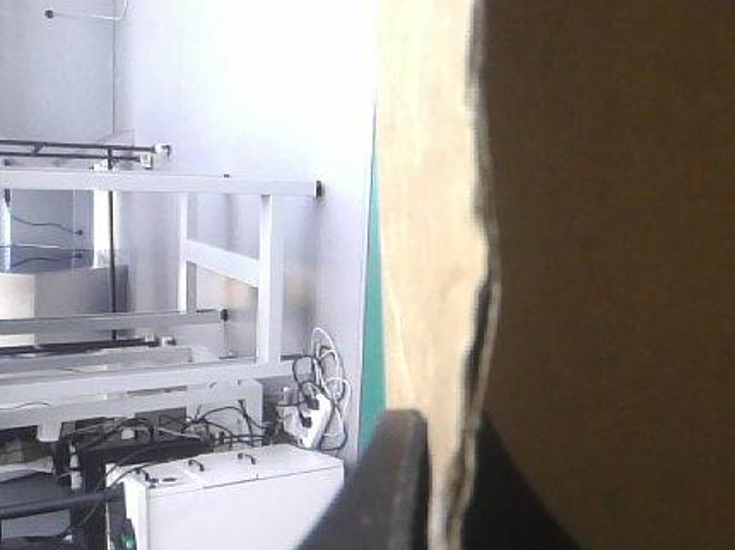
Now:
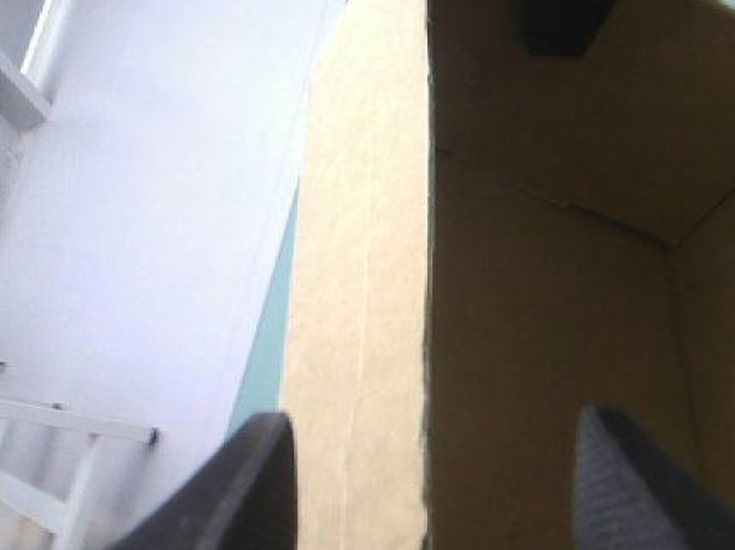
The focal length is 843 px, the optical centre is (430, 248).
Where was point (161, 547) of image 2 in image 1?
on the gripper
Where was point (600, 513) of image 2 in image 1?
on the gripper
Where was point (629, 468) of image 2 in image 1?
on the gripper
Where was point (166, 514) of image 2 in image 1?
on the gripper
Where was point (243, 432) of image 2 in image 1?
on the gripper
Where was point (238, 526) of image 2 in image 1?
on the gripper
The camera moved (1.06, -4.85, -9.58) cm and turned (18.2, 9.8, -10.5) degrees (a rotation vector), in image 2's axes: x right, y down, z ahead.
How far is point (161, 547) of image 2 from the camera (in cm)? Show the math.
Same point in image 1: it moves with the camera, so can't triangulate
Estimated depth ≈ 8.2 cm
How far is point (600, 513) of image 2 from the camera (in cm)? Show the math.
Same point in image 1: it moves with the camera, so can't triangulate
Estimated depth ≈ 10.3 cm
